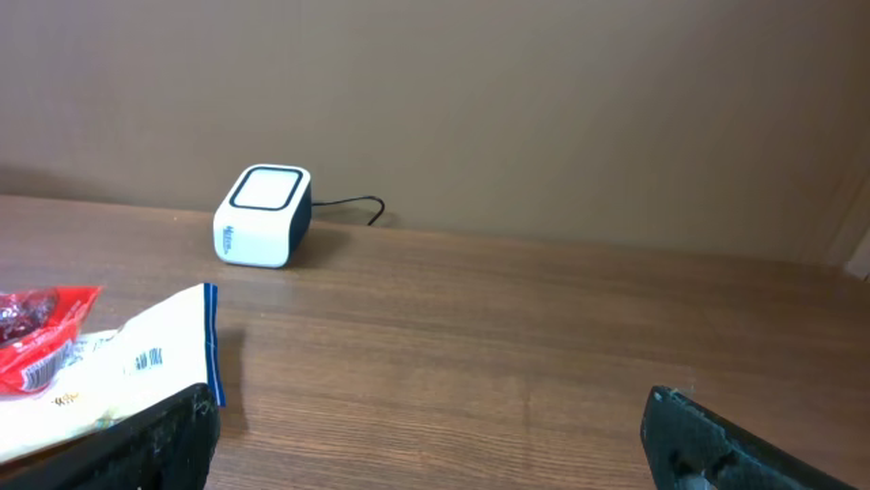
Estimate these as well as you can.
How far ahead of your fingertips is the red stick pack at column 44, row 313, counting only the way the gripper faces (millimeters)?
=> 191 mm.
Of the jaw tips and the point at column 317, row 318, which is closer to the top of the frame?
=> The point at column 317, row 318 is closer to the top edge than the jaw tips.
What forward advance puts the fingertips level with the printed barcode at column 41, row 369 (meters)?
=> Estimated 0.147 m.
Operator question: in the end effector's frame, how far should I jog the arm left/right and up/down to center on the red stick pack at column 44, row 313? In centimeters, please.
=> The gripper should go 27.9 cm left and 10.5 cm down.
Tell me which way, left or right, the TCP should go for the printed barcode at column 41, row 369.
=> My answer: left.
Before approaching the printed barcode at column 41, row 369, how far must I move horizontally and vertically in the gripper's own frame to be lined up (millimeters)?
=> Shift 250 mm left and 118 mm down.
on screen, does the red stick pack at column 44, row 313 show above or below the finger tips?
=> In the photo, the red stick pack at column 44, row 313 is above the finger tips.
